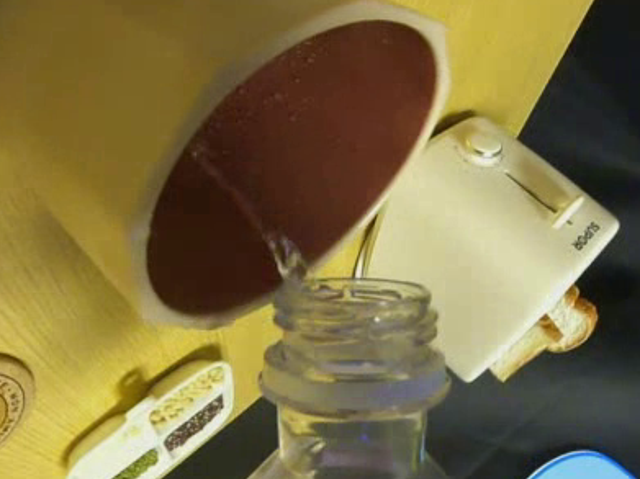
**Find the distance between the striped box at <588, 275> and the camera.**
striped box not found

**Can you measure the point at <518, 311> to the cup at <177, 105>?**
around 357 millimeters

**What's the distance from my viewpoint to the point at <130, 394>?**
around 332 millimeters

